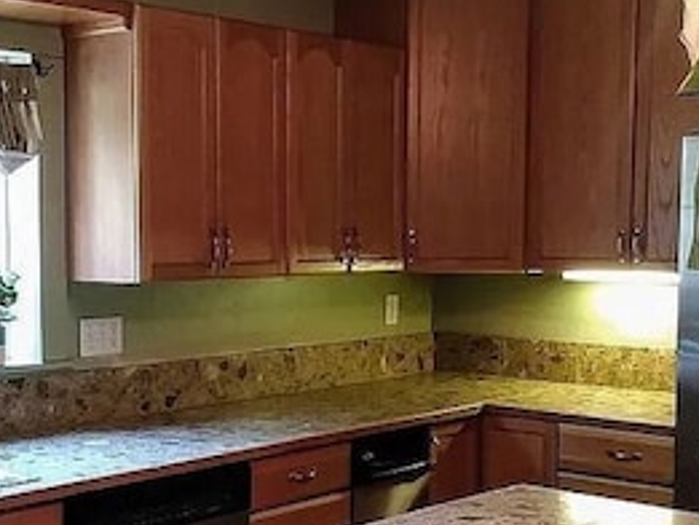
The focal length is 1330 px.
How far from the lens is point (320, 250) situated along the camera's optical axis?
412 centimetres

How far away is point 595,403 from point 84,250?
66.4 inches

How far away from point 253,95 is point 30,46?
2.11ft

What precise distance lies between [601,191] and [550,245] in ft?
0.80

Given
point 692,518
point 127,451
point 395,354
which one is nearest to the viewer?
point 692,518

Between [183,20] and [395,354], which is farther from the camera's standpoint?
[395,354]

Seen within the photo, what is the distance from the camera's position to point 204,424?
3.78 m

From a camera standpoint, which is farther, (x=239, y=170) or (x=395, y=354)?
(x=395, y=354)

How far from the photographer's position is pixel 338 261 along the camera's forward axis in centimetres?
419

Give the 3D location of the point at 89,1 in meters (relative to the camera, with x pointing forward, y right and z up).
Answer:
(3.46, -0.67, 0.68)

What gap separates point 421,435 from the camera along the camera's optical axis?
13.1 feet

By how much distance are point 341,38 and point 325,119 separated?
318mm

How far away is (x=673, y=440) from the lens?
12.6 feet

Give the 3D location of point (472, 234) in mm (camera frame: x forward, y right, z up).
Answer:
(4431, 402, 90)

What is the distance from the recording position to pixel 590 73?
4303mm

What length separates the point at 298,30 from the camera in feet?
13.6

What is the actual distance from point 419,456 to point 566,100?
1257mm

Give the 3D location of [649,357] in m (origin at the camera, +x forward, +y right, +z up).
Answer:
(4.53, 1.00, -0.32)

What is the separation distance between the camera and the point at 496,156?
14.5ft

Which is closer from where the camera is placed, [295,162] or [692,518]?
[692,518]

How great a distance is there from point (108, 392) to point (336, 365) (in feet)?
3.36

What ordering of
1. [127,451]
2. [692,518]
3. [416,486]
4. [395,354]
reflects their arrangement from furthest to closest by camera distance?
[395,354] > [416,486] > [127,451] > [692,518]

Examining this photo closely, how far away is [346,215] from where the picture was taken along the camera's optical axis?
4.21 m
